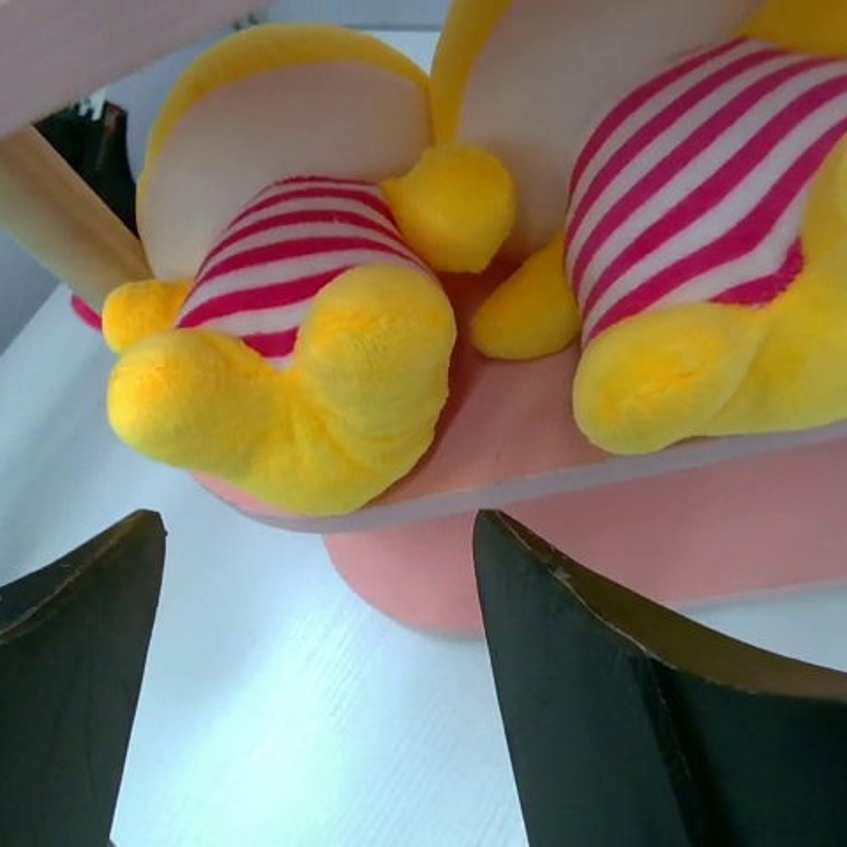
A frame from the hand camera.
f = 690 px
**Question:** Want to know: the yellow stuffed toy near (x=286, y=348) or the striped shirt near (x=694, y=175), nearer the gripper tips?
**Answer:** The yellow stuffed toy is nearer.

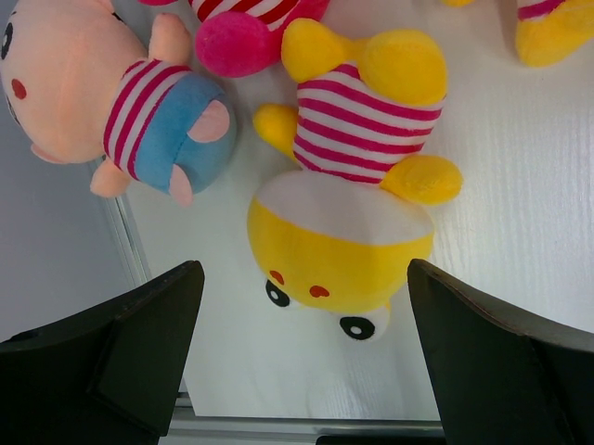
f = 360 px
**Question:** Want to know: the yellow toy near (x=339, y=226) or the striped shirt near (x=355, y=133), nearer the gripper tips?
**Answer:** The yellow toy is nearer.

